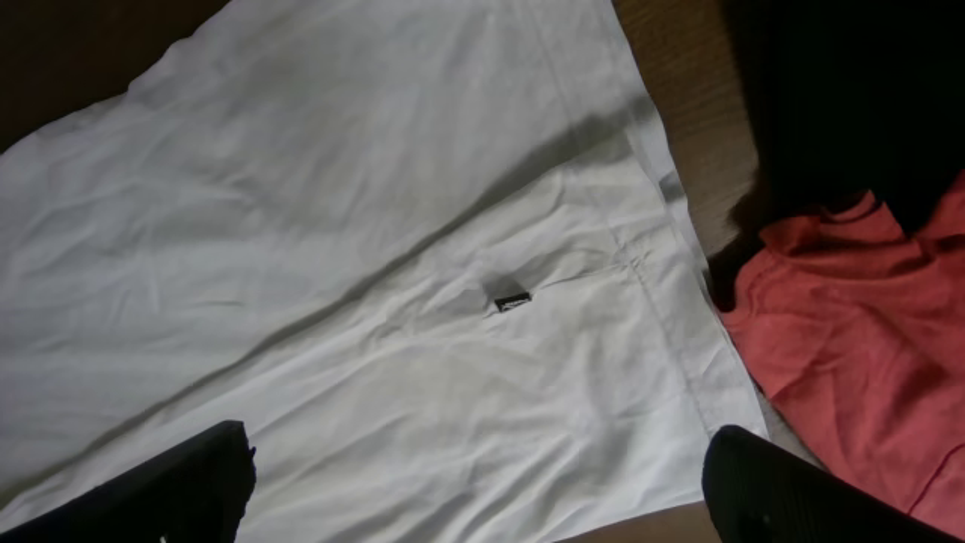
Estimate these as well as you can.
Does the white fabric @ 238,210 appear somewhere other than left of the photo's centre?
Options: no | yes
-> no
A card covers exactly one half of the image, right or left. Which half must it be if the part of the red garment @ 846,319 is hidden?
Options: right | left
-> right
Where would the white fabric @ 238,210 land, bottom or top, once the image is given a quarter-turn clockwise?
Options: top | bottom
-> top
